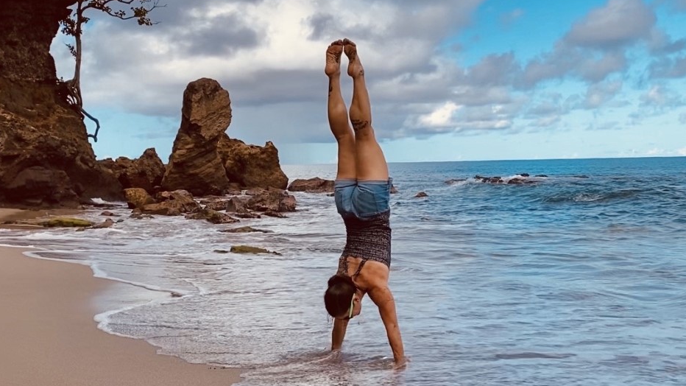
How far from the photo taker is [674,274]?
10.2 m

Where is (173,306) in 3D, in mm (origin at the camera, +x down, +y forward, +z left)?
(1229, 7734, 1831)

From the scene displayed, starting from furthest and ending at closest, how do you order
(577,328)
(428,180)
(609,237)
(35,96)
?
1. (428,180)
2. (35,96)
3. (609,237)
4. (577,328)

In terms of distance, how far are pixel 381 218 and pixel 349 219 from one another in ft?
0.83

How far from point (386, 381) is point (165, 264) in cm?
766

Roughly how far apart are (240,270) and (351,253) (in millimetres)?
5798

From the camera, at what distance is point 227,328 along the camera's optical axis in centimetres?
666

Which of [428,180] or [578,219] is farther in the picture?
[428,180]

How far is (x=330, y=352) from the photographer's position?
18.5 feet

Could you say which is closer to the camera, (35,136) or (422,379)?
(422,379)

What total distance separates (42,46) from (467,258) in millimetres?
21149

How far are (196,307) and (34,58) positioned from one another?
880 inches

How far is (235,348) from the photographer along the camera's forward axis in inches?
229

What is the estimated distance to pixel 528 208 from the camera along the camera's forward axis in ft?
93.3

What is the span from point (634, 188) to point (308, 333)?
120 ft

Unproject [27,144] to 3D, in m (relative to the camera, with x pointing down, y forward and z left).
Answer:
(-1.56, 22.63, 9.93)

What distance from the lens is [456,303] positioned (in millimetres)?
7935

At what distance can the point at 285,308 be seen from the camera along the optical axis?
777 centimetres

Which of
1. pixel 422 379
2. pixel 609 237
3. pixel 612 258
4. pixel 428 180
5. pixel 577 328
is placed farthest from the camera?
pixel 428 180

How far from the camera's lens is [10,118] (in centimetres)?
2280

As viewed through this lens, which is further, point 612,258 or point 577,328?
point 612,258

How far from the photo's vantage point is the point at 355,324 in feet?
22.5

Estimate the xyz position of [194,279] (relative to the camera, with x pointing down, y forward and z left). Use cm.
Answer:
(122, 1003, 208)
